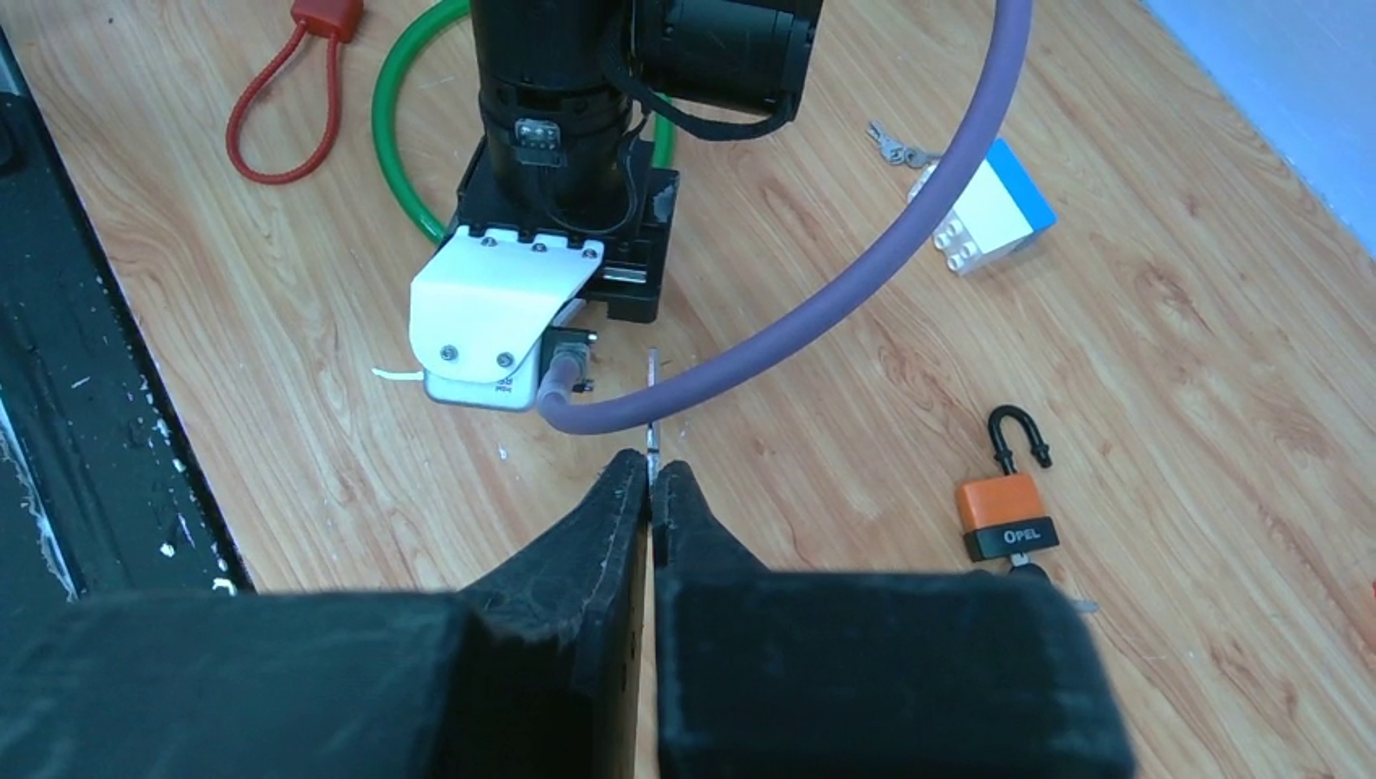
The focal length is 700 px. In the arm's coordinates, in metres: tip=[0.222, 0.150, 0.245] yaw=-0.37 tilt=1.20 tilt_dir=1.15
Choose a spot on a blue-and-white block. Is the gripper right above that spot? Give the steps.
Blue-and-white block: at (1000, 215)
Going straight down, the gripper lands at: (613, 557)
Error right in the picture ~ 0.224 m
Error up in the picture ~ 0.199 m
Picture right, in the arm's axes = (cos(yaw), sin(yaw)) = (cos(-0.37), sin(-0.37)) = (0.932, -0.362)
Picture up, in the arm's axes = (-sin(yaw), cos(yaw)) = (0.362, 0.932)
Move = error right * picture right + error up * picture up = 0.224 * (0.932, -0.362) + 0.199 * (0.362, 0.932) = (0.281, 0.104) m
Goal = tip + move = (0.222, 0.150) + (0.281, 0.104) = (0.503, 0.254) m
Length of the move = sqrt(0.281**2 + 0.104**2) = 0.300 m
Lined up (within 0.02 m)? 0.300 >= 0.02, so no
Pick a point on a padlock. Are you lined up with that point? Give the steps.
Padlock: at (1010, 528)
Going straight down, the gripper lands at: (613, 557)
Error right in the picture ~ 0.209 m
Error up in the picture ~ 0.015 m
Picture right, in the arm's axes = (cos(yaw), sin(yaw)) = (cos(-0.37), sin(-0.37)) = (0.932, -0.362)
Picture up, in the arm's axes = (-sin(yaw), cos(yaw)) = (0.362, 0.932)
Move = error right * picture right + error up * picture up = 0.209 * (0.932, -0.362) + 0.015 * (0.362, 0.932) = (0.200, -0.062) m
Goal = tip + move = (0.222, 0.150) + (0.200, -0.062) = (0.422, 0.088) m
Length of the move = sqrt(0.200**2 + (-0.062)**2) = 0.209 m
Lined up (within 0.02 m)? 0.209 >= 0.02, so no
